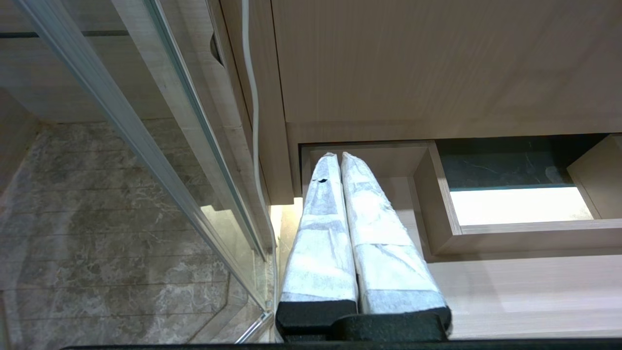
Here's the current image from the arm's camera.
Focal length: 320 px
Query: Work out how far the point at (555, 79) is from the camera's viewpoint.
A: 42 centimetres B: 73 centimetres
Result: A: 42 centimetres
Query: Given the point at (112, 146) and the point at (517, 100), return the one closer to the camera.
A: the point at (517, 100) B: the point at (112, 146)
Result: A: the point at (517, 100)
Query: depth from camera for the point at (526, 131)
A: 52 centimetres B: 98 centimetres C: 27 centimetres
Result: A: 52 centimetres
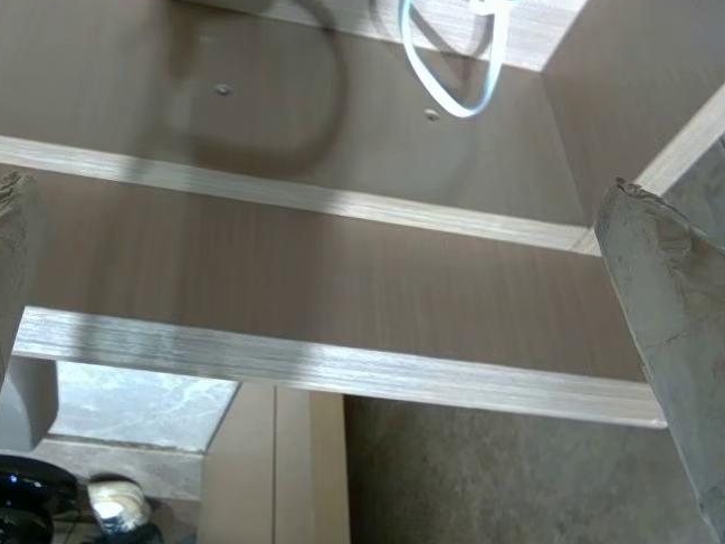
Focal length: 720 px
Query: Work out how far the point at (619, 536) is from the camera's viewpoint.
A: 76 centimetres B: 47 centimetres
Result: B: 47 centimetres
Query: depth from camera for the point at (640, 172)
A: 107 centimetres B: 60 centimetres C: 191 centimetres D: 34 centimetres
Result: D: 34 centimetres
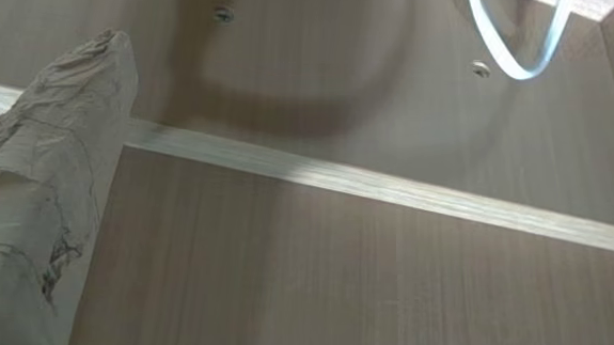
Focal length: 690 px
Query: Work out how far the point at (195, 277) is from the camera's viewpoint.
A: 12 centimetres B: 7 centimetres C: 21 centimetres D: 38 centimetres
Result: C: 21 centimetres
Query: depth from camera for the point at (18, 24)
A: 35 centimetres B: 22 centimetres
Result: B: 22 centimetres
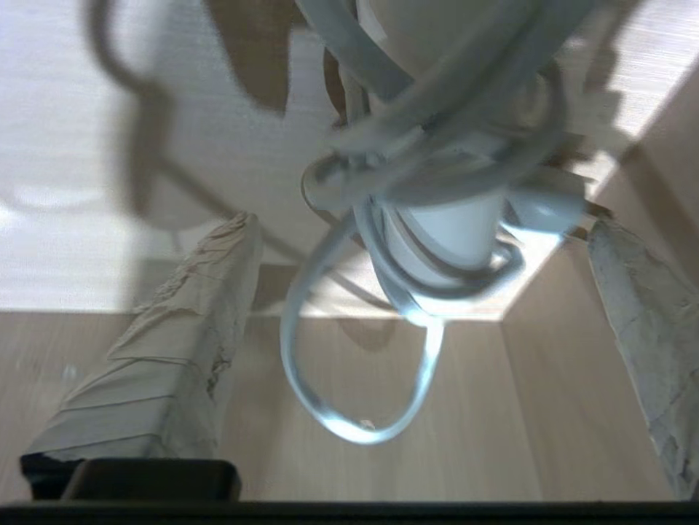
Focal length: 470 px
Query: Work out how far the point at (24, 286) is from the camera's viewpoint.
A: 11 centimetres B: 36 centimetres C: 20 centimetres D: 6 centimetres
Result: C: 20 centimetres
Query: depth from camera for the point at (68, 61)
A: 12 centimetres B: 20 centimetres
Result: A: 12 centimetres
